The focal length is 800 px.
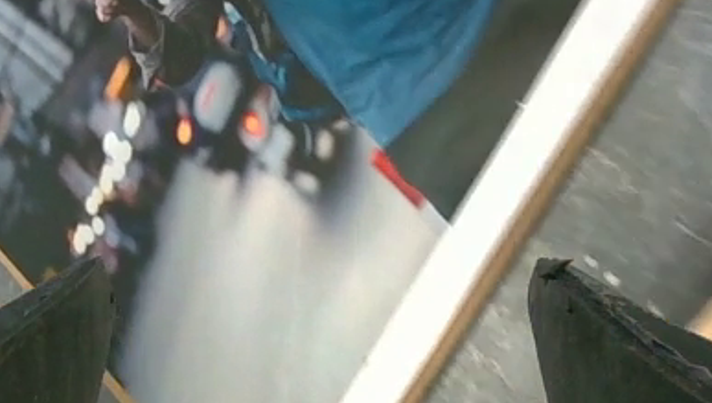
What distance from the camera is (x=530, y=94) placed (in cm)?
23.2

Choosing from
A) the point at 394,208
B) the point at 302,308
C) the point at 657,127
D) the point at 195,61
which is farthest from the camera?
the point at 195,61

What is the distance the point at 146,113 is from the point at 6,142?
96mm

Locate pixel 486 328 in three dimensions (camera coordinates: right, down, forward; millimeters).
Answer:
(40, 39, 246)

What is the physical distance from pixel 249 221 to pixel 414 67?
0.279 ft

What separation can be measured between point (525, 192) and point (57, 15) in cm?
22.5

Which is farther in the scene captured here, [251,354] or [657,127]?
[251,354]

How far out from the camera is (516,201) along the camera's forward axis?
0.236 metres

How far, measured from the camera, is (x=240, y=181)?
291mm

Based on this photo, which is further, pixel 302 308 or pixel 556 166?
pixel 302 308

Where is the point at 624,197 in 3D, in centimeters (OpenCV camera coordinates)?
(7.4, -0.1, 22.2)

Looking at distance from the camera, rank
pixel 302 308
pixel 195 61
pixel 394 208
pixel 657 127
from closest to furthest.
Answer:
pixel 657 127
pixel 394 208
pixel 302 308
pixel 195 61

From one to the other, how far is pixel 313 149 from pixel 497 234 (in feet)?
0.234

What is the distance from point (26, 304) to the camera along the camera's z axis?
115 mm

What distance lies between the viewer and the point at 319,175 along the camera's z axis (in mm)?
272

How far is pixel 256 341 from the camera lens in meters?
0.290

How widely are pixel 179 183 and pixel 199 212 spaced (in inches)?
0.60

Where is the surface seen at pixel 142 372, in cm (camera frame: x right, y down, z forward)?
(-8.8, 7.0, 32.4)

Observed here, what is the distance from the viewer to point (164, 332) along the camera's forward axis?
1.035 feet

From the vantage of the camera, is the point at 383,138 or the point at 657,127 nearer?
the point at 657,127

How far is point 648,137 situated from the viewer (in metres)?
0.217

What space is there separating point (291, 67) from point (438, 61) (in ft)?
0.185

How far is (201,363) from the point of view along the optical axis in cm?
30.5
